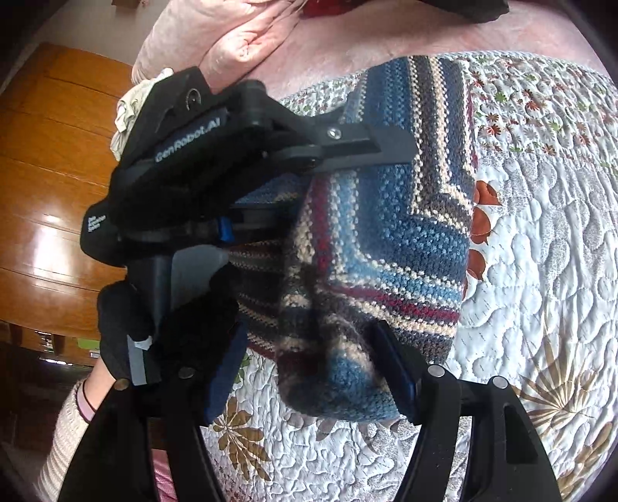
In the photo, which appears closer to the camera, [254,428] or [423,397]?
[423,397]

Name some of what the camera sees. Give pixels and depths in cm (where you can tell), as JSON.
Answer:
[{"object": "quilt", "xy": [541, 270]}, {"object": "wooden wardrobe", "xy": [50, 173]}, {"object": "pink blanket", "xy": [240, 34]}, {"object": "sweater", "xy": [406, 216], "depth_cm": 10.9}]

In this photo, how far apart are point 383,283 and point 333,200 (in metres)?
0.048

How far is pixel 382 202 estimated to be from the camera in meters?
0.109

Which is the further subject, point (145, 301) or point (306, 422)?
point (306, 422)

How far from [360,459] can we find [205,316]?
0.600ft

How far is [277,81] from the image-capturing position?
388 millimetres

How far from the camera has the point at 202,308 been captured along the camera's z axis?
0.122 metres

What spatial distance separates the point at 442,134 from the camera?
4.10 inches

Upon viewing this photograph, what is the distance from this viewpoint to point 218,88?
0.548 metres

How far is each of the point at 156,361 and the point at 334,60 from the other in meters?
0.458

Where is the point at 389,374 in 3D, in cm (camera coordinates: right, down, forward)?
(3.4, 4.7, 8.8)

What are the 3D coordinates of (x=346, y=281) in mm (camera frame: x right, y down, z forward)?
(18, 9, 113)

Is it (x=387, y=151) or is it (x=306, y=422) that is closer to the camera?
(x=387, y=151)

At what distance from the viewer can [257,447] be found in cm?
23.5

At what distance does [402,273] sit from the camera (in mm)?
112

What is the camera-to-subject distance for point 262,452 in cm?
22.7

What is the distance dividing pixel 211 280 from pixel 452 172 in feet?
0.494
